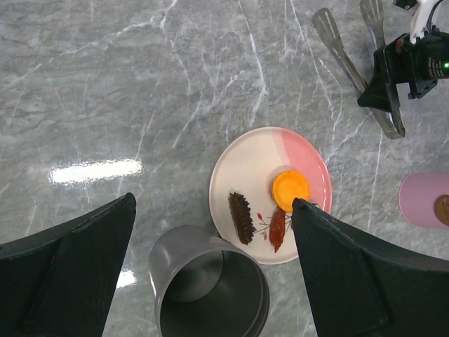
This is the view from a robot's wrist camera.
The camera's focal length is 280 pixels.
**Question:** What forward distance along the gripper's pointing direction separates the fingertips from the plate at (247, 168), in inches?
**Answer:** 7.3 in

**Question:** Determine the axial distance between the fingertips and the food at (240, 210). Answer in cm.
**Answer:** 12.2 cm

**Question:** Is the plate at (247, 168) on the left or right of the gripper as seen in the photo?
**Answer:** right

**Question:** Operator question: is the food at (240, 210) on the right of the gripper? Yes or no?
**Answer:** yes

